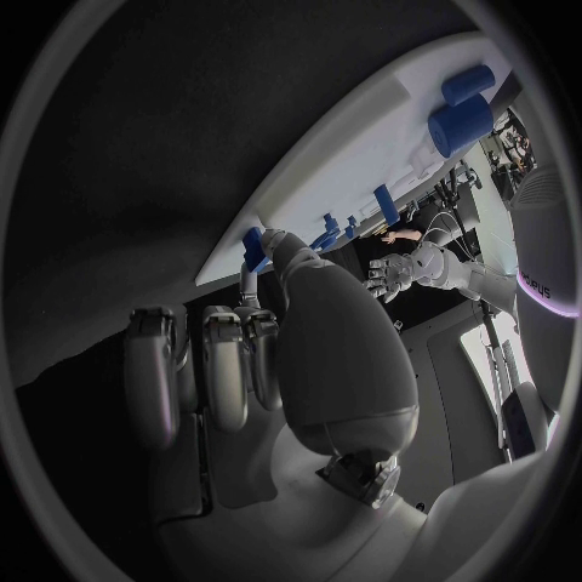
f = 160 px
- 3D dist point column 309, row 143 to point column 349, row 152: 2.2 centimetres
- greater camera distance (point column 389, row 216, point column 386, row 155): point column 389, row 216
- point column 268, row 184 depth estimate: 9.4 centimetres
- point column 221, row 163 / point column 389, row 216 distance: 16.9 centimetres
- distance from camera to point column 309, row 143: 7.5 centimetres
